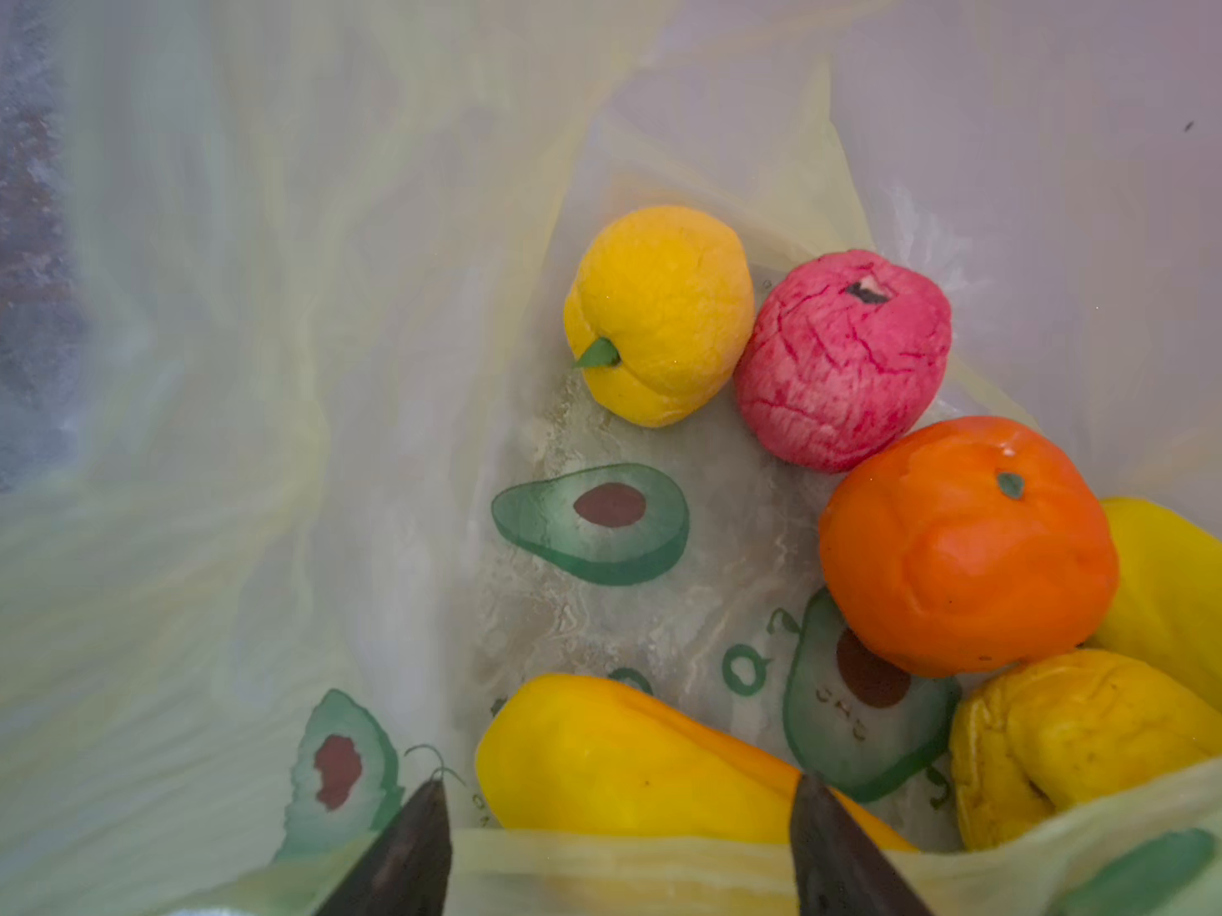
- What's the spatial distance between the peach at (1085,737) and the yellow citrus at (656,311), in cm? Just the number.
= 15.3
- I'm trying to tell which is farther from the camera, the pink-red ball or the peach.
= pink-red ball
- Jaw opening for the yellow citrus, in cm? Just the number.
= 5.8
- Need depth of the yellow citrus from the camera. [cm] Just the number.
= 17.1
